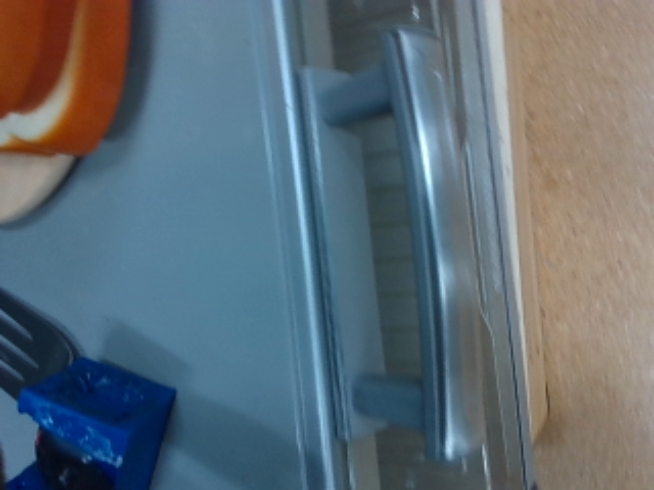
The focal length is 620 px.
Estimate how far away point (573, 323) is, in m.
0.413
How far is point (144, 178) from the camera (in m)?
0.247
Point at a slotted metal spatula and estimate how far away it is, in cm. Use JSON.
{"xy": [35, 350], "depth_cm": 27.7}
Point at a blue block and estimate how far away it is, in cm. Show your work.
Location: (109, 413)
Edges: (21, 393), (159, 444)
Apparent size = √((159 - 21)² + (444 - 393)²) = 147 px
Actual size ≈ 5.3 cm
Depth = focal length × actual size / apparent size = 620 × 5.3 / 147 = 22.4 cm
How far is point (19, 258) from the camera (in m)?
0.282
